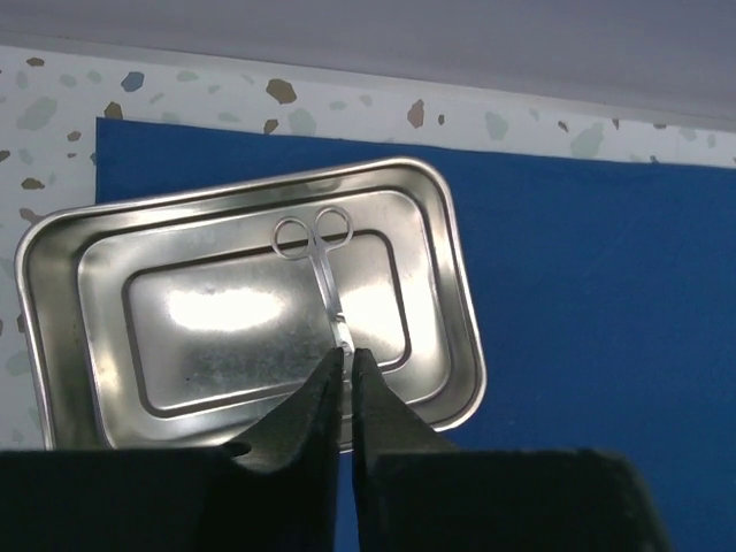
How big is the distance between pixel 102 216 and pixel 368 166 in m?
0.161

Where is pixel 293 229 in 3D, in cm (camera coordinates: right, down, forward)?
(-5.4, -3.3, 29.7)

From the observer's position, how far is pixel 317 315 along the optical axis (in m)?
0.296

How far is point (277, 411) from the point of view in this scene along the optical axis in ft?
0.306

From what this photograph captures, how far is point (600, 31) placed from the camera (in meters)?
0.270

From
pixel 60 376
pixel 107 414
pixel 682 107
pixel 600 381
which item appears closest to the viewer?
pixel 60 376

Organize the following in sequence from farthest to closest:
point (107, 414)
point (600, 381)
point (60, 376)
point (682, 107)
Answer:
point (682, 107), point (600, 381), point (107, 414), point (60, 376)

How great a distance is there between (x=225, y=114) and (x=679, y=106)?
1.102 ft

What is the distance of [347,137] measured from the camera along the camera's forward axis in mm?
307

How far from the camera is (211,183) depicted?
0.288 metres

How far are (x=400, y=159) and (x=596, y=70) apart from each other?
0.550 feet

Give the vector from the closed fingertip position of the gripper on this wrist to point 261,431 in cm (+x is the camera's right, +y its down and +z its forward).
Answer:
(-1.3, 0.3, -6.6)

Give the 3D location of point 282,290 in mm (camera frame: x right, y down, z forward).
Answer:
(-61, 7, 295)

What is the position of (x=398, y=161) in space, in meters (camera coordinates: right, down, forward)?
(0.014, -0.070, 0.264)

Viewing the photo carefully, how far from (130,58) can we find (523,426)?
361 millimetres

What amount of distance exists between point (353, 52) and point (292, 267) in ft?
0.508

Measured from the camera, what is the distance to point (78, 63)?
29.0 centimetres

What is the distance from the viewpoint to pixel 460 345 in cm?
27.7

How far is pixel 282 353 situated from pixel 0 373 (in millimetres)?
171

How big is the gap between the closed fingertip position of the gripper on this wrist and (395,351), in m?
0.151

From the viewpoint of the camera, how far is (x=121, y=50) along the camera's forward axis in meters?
0.293

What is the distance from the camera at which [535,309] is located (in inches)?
12.20

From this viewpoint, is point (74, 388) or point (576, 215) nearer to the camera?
point (74, 388)

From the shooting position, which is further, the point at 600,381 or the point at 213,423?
the point at 600,381

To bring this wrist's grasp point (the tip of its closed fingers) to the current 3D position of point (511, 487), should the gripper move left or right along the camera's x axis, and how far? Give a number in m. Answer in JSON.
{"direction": "right", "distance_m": 0.018}

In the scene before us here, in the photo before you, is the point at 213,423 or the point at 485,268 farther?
the point at 485,268

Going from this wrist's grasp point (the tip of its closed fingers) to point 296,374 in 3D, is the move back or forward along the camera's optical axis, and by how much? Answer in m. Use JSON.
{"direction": "forward", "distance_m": 0.144}
